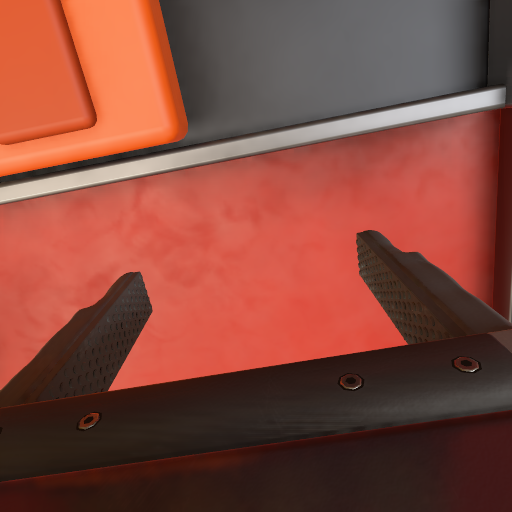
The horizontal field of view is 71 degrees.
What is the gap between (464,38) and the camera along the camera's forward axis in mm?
208

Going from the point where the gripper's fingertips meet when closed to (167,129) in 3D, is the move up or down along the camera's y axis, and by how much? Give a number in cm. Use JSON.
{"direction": "up", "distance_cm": 6.8}

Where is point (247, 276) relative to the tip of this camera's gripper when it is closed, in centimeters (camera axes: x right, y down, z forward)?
(-0.4, 0.7, 10.1)

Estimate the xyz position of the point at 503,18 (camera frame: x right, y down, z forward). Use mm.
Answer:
(132, -127, 191)

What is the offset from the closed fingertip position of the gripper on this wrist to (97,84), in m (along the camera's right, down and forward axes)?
(-0.068, -0.085, -0.026)

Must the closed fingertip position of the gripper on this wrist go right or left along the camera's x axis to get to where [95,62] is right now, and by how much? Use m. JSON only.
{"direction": "left", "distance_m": 0.067}

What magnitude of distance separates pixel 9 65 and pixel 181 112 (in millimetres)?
73

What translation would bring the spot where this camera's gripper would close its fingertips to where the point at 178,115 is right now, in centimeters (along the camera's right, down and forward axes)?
(-3.4, -7.7, -1.3)

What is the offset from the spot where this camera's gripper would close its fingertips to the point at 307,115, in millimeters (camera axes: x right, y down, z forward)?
(35, -96, 36)

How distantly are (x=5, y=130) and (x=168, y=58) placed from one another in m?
0.081

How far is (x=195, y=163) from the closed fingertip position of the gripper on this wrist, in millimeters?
77

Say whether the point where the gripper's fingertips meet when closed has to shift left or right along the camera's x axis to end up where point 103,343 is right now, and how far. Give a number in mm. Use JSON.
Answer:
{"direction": "left", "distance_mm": 56}

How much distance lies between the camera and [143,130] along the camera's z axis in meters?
0.166

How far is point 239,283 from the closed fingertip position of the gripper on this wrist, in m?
0.105

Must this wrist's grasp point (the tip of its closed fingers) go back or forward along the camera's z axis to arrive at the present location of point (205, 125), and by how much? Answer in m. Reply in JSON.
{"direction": "forward", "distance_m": 0.038}

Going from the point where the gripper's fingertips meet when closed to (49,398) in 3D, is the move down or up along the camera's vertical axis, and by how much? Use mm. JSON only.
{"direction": "down", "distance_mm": 32}

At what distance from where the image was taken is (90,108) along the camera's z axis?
0.525 ft

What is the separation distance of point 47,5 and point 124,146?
60 millimetres

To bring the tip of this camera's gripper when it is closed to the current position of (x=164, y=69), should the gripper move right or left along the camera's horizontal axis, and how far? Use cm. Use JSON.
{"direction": "left", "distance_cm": 3.9}

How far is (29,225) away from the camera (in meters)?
0.272
